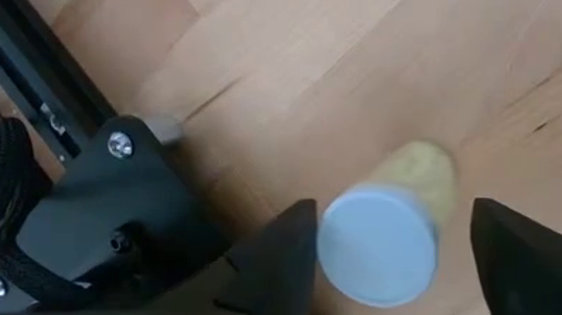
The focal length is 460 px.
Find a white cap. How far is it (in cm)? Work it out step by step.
Pixel: (378, 229)
Edge pixels: (377, 185), (377, 305)
Apparent span = 305 - 185 = 120 px
Physical span ≈ 2.5 cm
Distance from the camera = focal length · physical span / apparent span = 460 · 2.5 / 120 = 9.6 cm
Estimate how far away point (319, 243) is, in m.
0.096
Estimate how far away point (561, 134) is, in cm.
13.8
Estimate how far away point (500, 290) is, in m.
0.083
